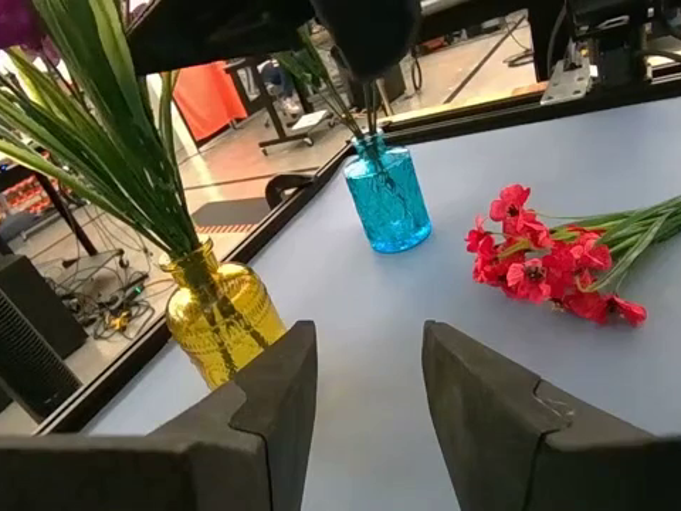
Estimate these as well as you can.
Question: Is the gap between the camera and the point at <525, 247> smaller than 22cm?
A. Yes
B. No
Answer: B

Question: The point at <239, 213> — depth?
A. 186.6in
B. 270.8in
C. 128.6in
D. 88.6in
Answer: C

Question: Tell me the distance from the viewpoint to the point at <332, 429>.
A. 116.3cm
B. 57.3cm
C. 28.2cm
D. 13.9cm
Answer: C

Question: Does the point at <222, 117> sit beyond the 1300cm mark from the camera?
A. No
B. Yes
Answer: A

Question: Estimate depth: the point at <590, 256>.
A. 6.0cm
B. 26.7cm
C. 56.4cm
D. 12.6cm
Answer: B

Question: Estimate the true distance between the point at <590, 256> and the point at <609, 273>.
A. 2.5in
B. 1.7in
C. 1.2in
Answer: C

